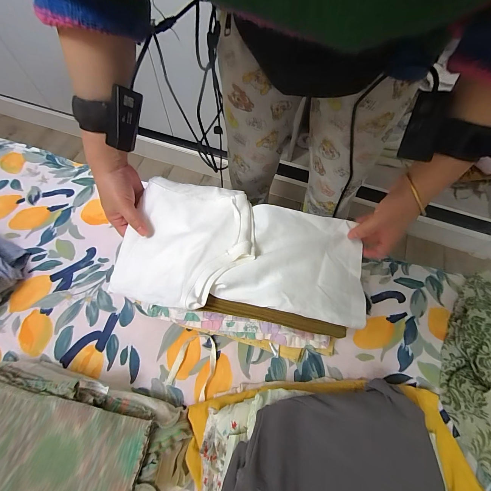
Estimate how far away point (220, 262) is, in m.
0.35
